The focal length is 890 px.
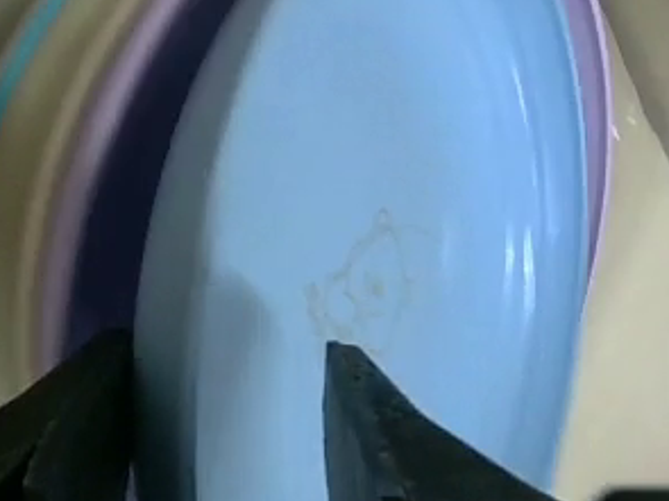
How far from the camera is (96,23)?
144 millimetres

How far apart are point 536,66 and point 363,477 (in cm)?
15.4

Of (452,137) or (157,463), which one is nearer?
(157,463)

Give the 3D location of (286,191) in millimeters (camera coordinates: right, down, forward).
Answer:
(-9, -11, 169)

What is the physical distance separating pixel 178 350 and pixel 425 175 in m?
0.103

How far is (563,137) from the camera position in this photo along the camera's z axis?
0.235m

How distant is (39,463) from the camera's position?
0.289 ft

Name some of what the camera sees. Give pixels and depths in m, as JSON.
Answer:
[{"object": "blue plate", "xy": [397, 230], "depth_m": 0.208}, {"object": "purple plate", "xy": [103, 230], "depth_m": 0.135}]

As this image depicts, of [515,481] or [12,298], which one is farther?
[12,298]

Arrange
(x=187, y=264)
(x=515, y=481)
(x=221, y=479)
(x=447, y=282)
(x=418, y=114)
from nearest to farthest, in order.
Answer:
(x=515, y=481) → (x=187, y=264) → (x=221, y=479) → (x=418, y=114) → (x=447, y=282)

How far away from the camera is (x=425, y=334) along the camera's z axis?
8.81 inches

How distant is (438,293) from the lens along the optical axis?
226 mm

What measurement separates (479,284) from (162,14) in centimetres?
13.0

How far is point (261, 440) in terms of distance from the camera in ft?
0.551

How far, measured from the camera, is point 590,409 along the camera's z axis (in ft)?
1.345

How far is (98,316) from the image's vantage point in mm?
139

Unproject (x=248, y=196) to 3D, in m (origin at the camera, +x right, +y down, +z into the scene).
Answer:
(-0.016, -0.010, 0.158)

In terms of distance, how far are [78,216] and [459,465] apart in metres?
0.072
